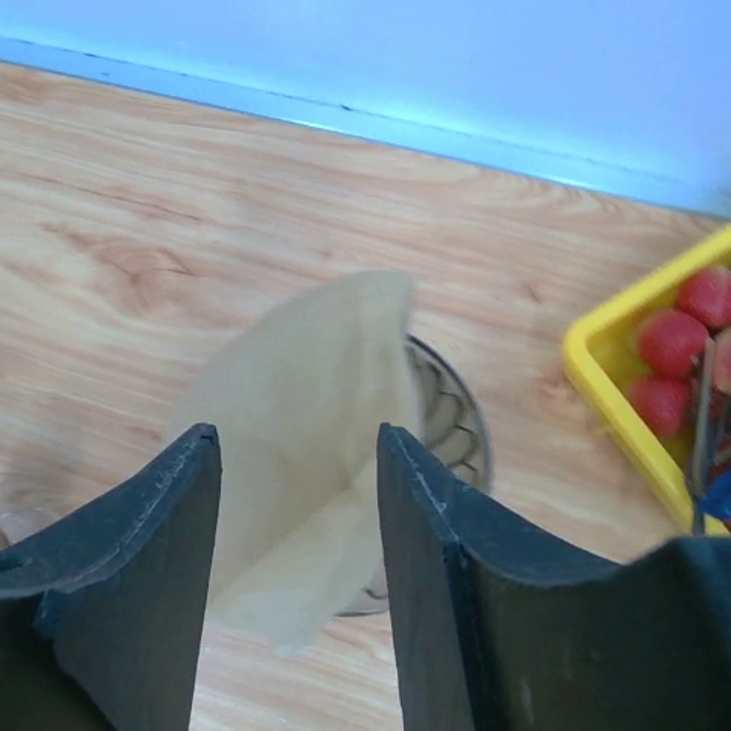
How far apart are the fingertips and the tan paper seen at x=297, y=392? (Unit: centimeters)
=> 7.0
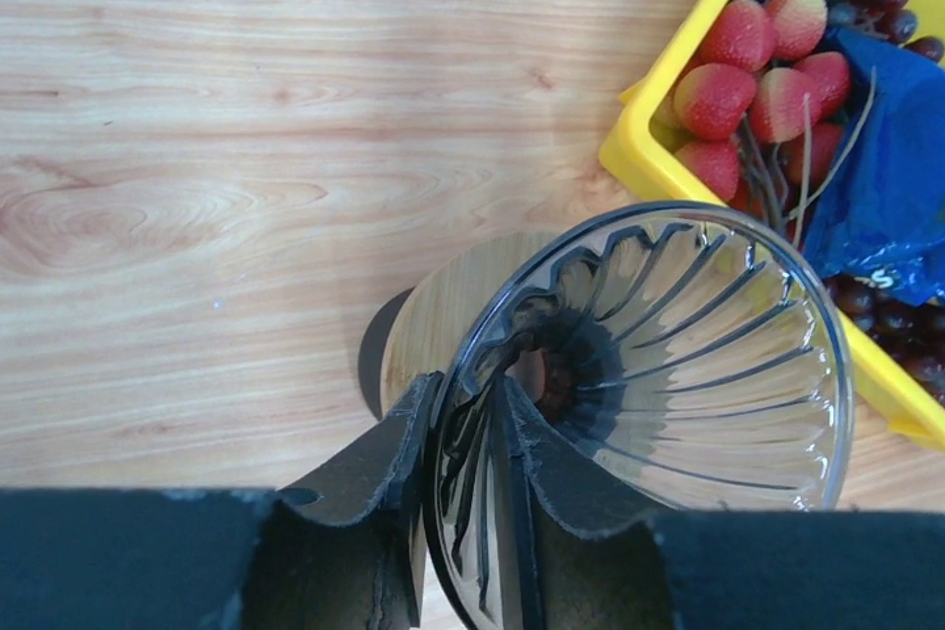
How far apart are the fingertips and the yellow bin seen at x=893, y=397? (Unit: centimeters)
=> 33.8
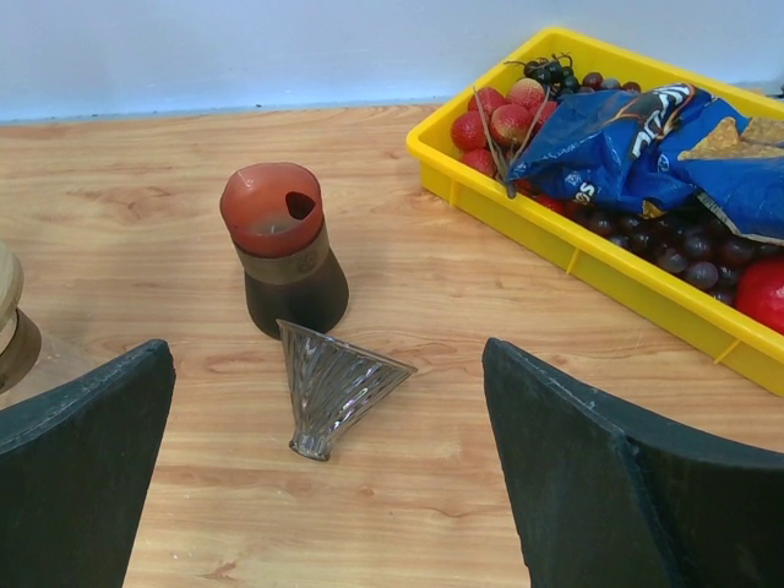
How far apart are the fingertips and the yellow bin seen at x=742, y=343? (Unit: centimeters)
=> 36.5
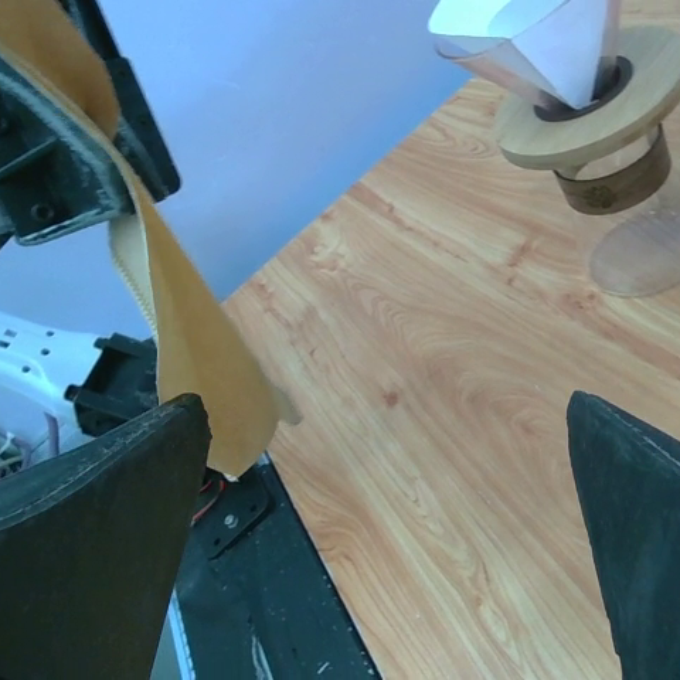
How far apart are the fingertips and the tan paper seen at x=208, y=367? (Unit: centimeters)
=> 5.5
